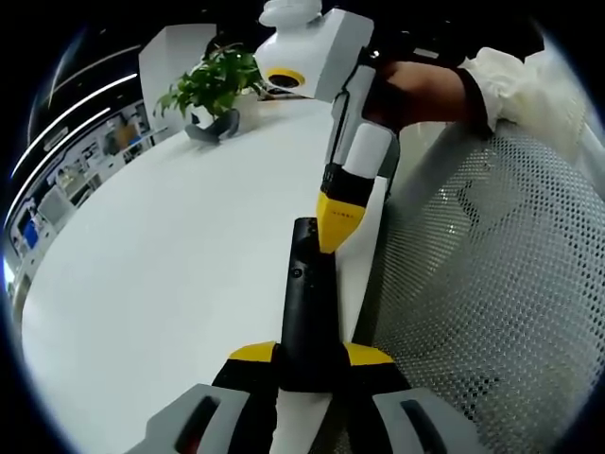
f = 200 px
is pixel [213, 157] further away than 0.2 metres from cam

yep

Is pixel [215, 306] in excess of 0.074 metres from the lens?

yep

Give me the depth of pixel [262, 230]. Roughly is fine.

about 0.21 metres

